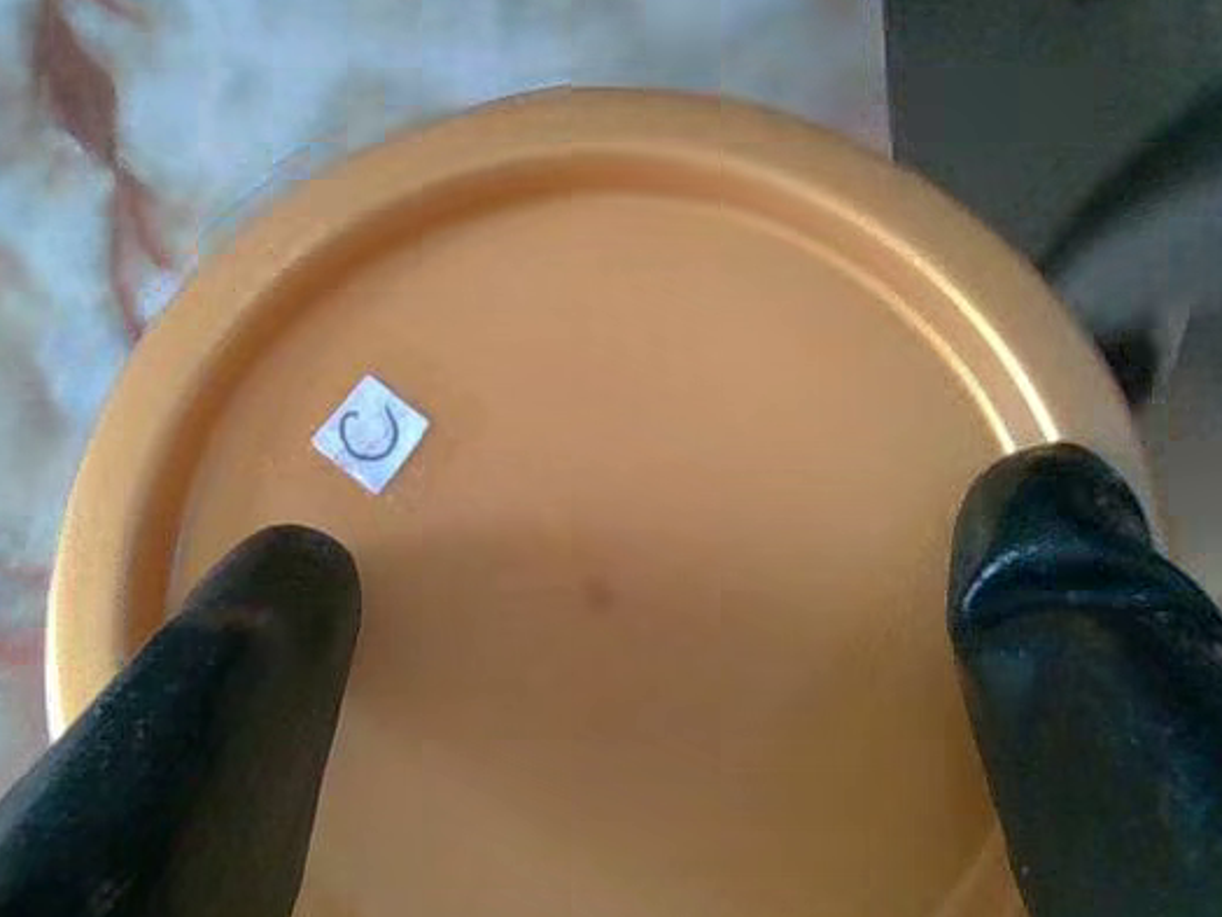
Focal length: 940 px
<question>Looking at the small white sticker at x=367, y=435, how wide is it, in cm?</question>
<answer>1.1 cm</answer>
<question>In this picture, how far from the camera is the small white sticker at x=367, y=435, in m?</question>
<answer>0.112 m</answer>
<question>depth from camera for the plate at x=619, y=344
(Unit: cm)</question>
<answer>11.4 cm</answer>
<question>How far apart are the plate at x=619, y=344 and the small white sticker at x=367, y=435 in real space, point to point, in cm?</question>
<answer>3.2 cm</answer>
